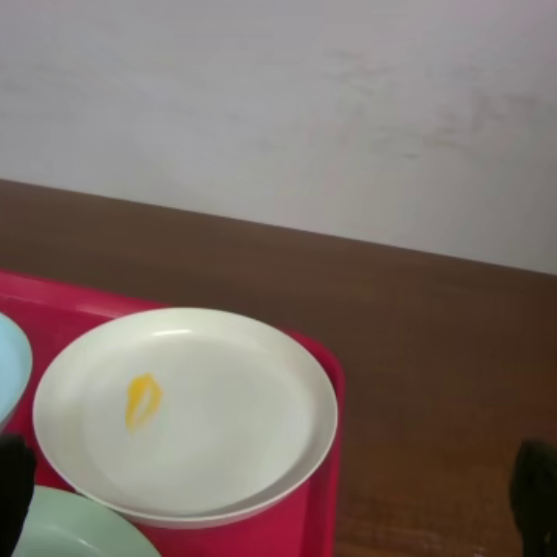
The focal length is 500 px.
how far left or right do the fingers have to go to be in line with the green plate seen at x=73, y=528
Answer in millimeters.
left: 96 mm
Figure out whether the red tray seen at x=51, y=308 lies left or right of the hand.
left
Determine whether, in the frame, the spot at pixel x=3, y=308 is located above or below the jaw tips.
above
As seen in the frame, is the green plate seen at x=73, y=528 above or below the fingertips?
below
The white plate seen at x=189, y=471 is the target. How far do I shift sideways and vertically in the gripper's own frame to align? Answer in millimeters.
left: 47 mm; down: 153 mm
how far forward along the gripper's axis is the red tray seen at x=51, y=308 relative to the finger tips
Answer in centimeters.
29 cm
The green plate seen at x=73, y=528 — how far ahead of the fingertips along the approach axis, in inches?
4 in
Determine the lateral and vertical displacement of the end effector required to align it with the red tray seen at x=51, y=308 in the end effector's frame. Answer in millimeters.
left: 182 mm; down: 124 mm
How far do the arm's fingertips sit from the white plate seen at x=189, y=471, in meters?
0.22 m
